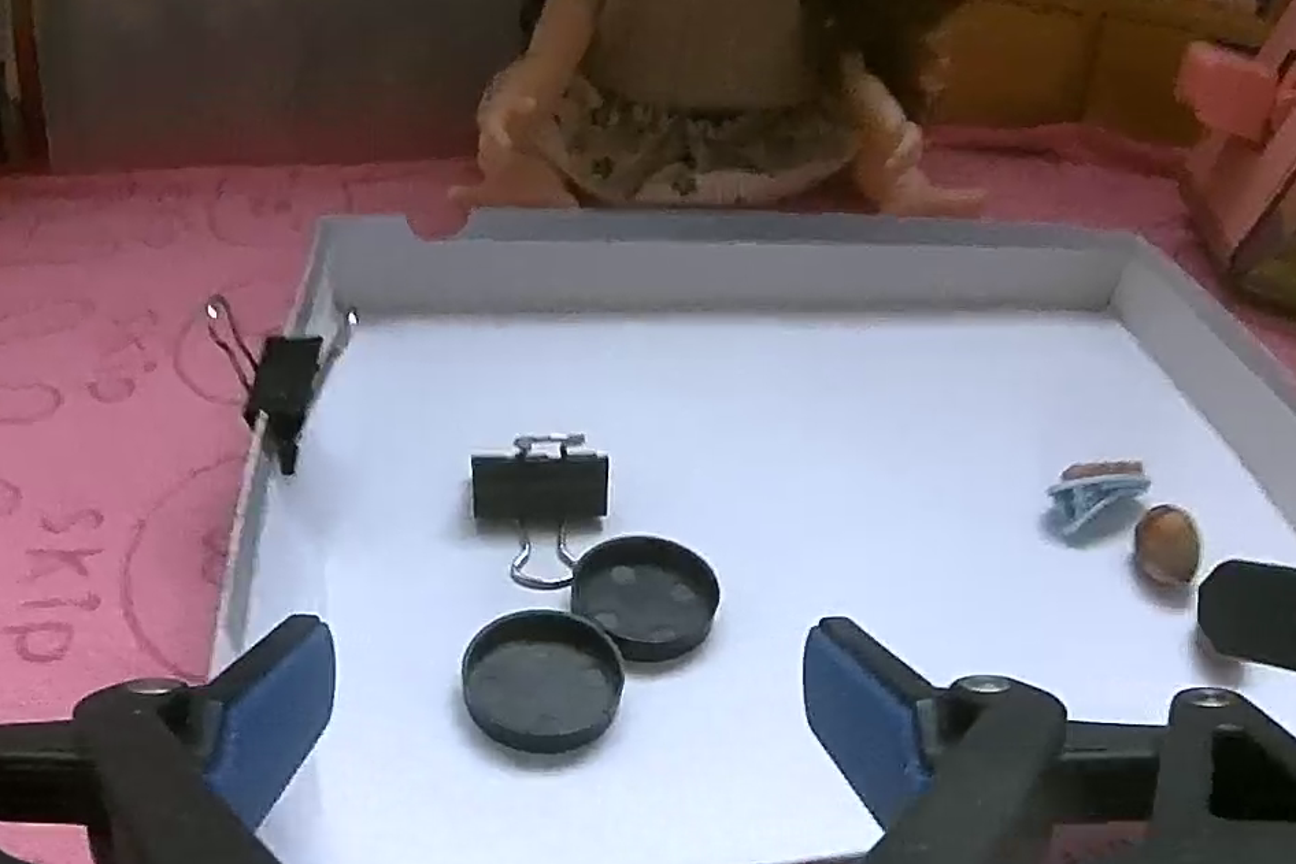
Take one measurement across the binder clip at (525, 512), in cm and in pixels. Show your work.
True span: about 3.3 cm
Edges: (473, 512), (606, 512)
Span in pixels = 606 - 473 = 133 px
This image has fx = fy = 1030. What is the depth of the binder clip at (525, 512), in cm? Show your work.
Distance from the camera = focal length * true span / span in pixels = 1030 * 3.3 / 133 = 25.6 cm
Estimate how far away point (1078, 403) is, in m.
0.32
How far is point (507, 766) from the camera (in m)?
0.20
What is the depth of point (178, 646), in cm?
21.8
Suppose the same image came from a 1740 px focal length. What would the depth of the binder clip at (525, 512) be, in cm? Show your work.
Distance from the camera = focal length * true span / span in pixels = 1740 * 3.3 / 133 = 43.2 cm
